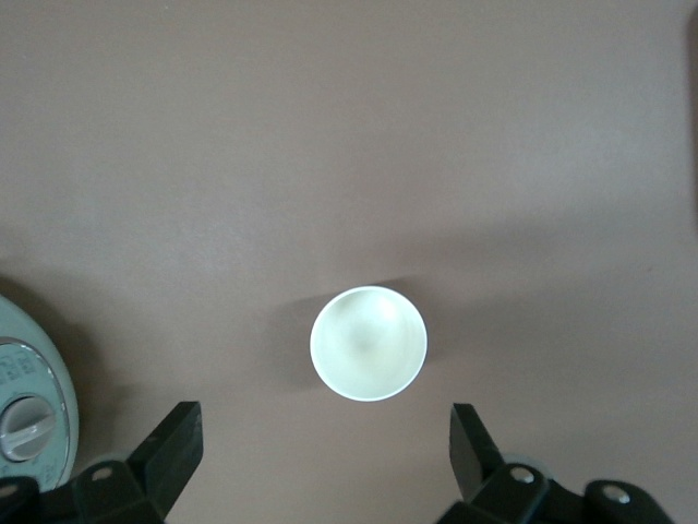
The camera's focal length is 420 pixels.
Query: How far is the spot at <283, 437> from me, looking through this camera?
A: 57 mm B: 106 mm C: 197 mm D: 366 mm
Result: D
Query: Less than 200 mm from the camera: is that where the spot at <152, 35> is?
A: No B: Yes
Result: A
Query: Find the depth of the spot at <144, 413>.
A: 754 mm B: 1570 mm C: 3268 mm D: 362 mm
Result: D
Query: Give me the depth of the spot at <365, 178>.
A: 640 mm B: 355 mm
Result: B
